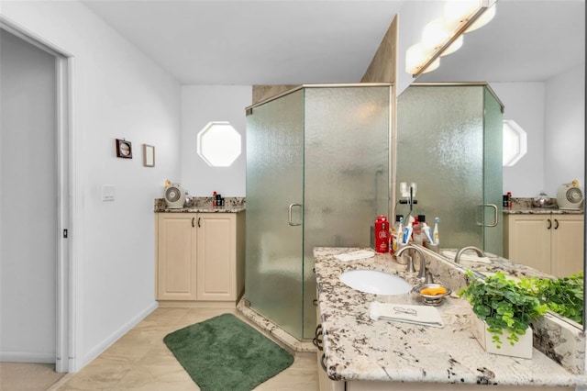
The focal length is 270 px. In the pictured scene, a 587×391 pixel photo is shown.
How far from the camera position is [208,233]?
2.71m

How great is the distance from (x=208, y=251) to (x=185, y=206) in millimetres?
681

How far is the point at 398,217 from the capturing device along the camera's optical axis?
174cm

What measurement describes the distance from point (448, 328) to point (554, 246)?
0.36 metres

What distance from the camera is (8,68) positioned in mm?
1840

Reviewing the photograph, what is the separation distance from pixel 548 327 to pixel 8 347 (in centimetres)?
293

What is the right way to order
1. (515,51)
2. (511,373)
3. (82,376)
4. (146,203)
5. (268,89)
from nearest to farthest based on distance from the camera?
(511,373) < (515,51) < (82,376) < (146,203) < (268,89)

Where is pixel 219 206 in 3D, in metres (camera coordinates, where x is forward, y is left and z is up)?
(3.12, 0.85, -0.12)

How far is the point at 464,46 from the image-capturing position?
1086 mm

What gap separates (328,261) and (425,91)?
1033 mm

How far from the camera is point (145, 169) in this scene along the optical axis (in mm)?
2500

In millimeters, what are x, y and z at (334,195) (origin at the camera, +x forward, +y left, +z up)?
(1971, -296, -3)

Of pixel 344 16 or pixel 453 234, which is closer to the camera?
pixel 453 234

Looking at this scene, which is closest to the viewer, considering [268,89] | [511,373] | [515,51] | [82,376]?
[511,373]

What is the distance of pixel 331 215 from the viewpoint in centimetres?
198

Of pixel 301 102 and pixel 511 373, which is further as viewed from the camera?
pixel 301 102

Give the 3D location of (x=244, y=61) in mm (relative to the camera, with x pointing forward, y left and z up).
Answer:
(2574, 464, 1262)

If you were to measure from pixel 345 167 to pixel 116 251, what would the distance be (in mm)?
1881

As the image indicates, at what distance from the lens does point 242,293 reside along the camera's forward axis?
290 centimetres

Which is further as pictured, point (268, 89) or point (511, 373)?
point (268, 89)

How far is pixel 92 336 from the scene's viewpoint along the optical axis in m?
1.88

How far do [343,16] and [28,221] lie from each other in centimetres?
257

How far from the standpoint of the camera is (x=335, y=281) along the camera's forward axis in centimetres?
118
